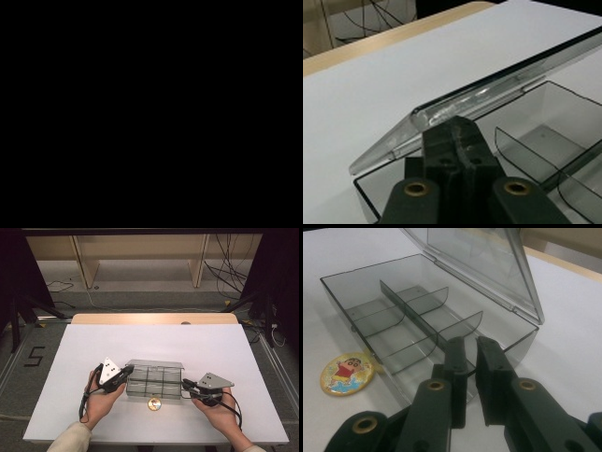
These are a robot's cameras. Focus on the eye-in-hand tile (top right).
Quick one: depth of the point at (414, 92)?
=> 337 mm
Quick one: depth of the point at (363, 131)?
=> 282 mm
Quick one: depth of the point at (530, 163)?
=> 231 mm
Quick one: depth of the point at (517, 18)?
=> 529 mm
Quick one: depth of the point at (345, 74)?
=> 369 mm
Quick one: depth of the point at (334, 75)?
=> 367 mm
